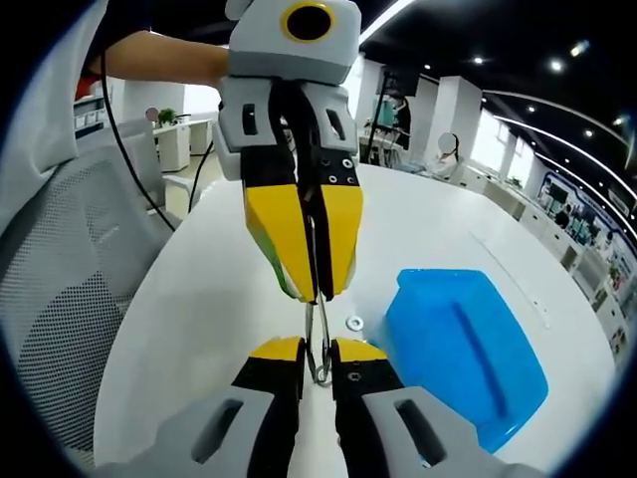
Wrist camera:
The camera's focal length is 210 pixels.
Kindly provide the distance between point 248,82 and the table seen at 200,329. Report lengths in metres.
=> They're about 0.187 metres apart.
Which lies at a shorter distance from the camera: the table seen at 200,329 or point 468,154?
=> That would be the table seen at 200,329.
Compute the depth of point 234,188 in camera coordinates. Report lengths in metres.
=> Maybe 0.395 metres.
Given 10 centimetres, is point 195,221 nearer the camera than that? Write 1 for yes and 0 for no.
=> 0
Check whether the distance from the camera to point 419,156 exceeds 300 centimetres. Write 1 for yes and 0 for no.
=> 1
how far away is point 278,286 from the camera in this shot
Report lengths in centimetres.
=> It's 20.7 centimetres away.
